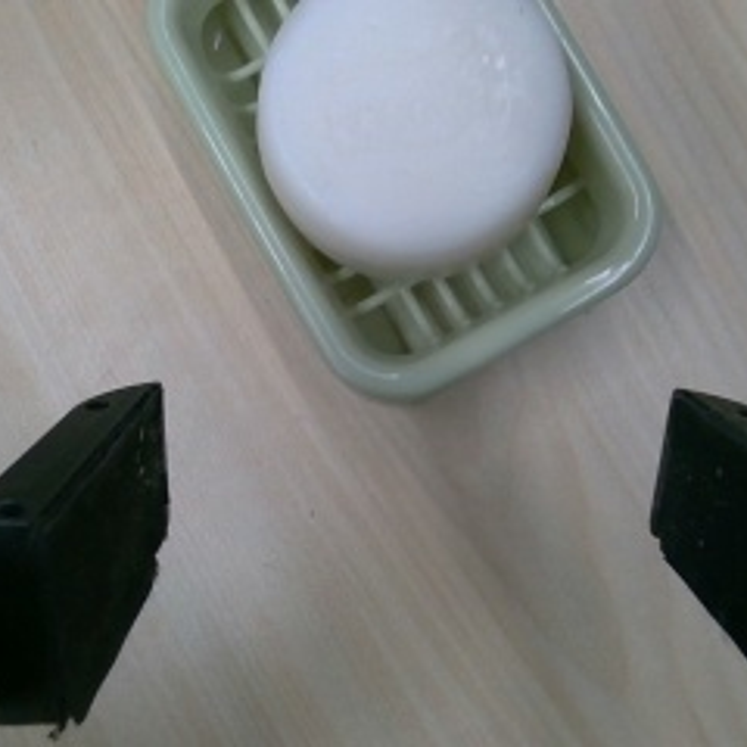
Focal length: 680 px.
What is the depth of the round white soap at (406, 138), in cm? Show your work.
Physical span ≈ 6.1 cm
Endpoints: (259, 138), (564, 138)
Span in pixels = 564 - 259 = 305 px
Depth = focal length * physical span / span in pixels = 680 * 6.1 / 305 = 13.6 cm
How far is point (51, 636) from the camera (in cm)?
6.6
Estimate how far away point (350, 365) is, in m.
0.15
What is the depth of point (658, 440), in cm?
18.1
